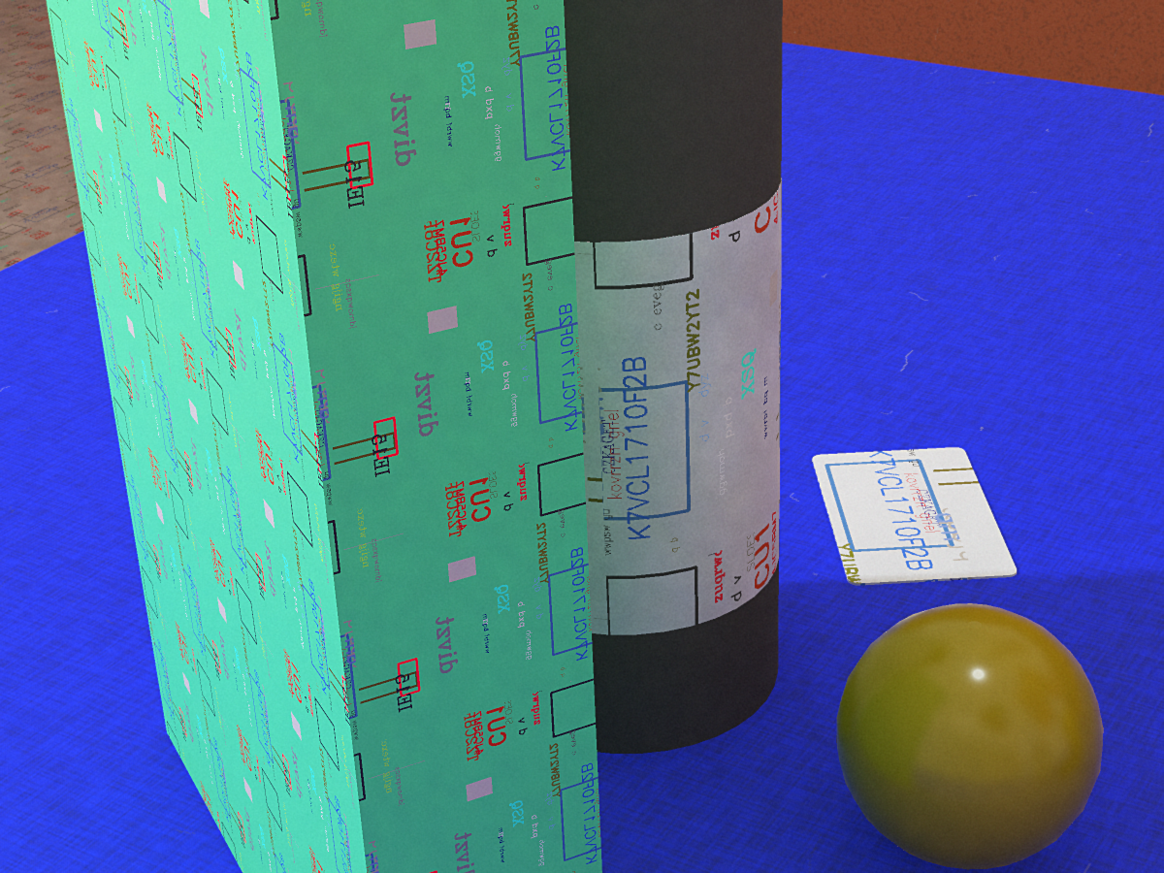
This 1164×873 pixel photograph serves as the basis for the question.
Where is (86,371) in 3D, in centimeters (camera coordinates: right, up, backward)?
(-19.6, 2.6, -80.8)

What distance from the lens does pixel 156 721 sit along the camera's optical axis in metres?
0.597

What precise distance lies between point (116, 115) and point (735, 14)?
0.483 ft

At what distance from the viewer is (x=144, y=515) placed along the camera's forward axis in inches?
21.19

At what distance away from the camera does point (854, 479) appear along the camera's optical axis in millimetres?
705

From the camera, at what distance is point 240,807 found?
0.515 m

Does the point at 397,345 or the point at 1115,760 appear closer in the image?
the point at 397,345

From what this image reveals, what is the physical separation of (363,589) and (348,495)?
0.067 feet

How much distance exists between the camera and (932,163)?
976 mm

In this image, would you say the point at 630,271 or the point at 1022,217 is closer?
the point at 630,271

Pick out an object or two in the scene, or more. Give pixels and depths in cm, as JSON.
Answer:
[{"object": "card", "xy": [911, 517], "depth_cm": 68.1}]

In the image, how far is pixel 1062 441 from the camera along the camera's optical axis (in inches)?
28.56

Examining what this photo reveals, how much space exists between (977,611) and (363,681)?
0.187m

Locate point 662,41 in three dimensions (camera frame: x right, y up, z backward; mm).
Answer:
(19, 93, -479)

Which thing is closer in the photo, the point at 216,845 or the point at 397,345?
the point at 397,345

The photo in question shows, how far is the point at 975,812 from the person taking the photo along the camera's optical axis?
490 millimetres

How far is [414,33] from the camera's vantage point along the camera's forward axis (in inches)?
13.32

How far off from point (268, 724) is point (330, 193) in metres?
0.159
